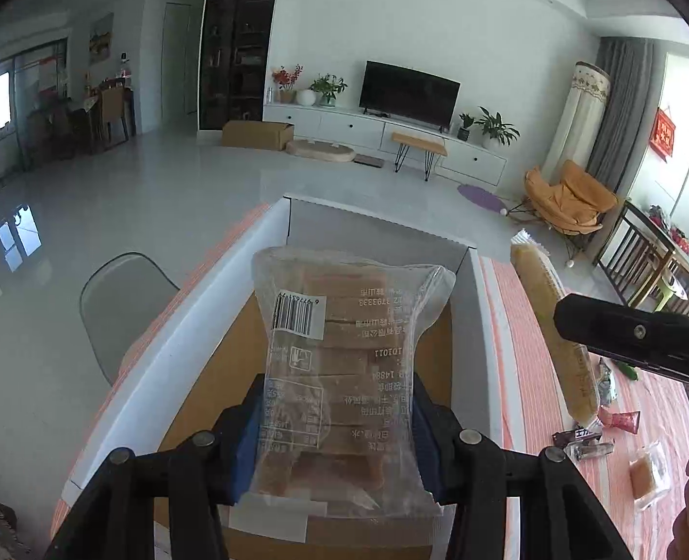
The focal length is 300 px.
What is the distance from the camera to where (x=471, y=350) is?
1.011 ft

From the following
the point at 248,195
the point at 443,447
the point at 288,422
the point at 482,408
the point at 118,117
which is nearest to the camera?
the point at 443,447

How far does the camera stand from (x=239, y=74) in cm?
235.0

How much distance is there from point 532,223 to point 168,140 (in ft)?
12.405

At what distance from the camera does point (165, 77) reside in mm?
2732

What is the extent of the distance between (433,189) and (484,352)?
2.245 metres

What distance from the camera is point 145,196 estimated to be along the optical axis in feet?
5.756

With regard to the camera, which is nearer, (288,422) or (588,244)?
(288,422)

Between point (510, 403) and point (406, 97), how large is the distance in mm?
2778

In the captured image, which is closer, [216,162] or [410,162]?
[216,162]

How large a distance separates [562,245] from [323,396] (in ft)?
8.862

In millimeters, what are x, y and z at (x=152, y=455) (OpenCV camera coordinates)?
(-57, 51, 63)

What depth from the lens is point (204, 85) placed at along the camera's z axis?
7.971 feet

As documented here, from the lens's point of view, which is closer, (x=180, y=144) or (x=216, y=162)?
(x=216, y=162)

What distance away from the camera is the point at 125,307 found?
0.543 metres

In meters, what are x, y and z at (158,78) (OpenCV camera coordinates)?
(-2.391, -2.725, 2.681)

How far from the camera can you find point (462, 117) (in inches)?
92.16

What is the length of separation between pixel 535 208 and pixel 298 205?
201.1 centimetres

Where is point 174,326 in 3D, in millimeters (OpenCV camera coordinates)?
(-155, 41, 239)

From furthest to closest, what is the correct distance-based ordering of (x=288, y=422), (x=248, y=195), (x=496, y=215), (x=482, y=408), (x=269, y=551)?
(x=496, y=215), (x=248, y=195), (x=482, y=408), (x=269, y=551), (x=288, y=422)

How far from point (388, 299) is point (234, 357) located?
0.814 feet

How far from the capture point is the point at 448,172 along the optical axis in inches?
100.18

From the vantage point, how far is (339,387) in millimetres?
104
